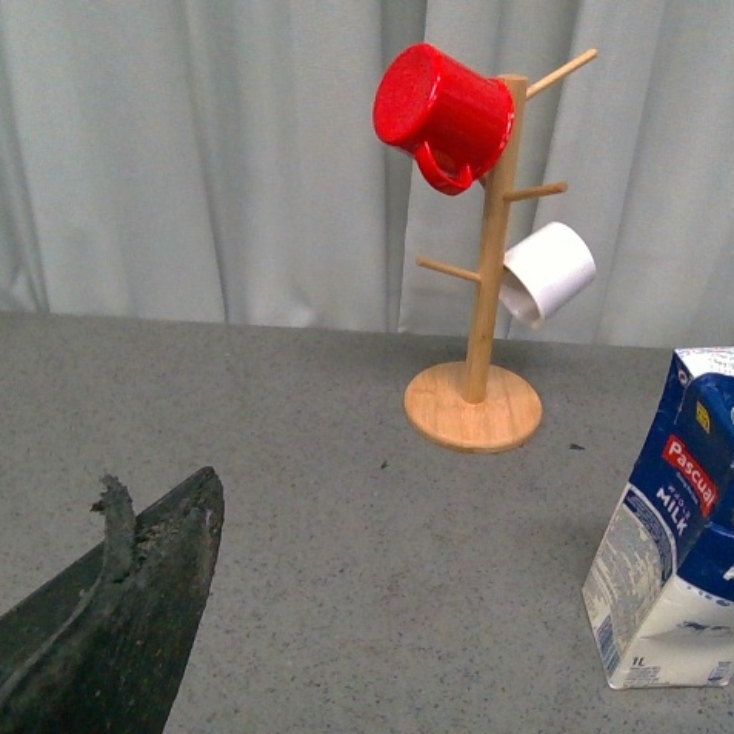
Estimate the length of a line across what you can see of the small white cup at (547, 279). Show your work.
True size ≈ 6.3 cm
Opposite edges: (520, 242), (565, 302)
Size in pixels = sqrt((565 - 520)^2 + (302 - 242)^2) = 75 px
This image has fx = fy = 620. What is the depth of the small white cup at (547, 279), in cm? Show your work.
Distance = focal length * true size / size in pixels = 620 * 6.3 / 75 = 52.1 cm
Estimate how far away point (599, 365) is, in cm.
66.3
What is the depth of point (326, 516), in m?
0.462
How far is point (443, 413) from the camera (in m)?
0.557
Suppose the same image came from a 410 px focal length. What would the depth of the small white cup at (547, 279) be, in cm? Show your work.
Distance = focal length * true size / size in pixels = 410 * 6.3 / 75 = 34.4 cm
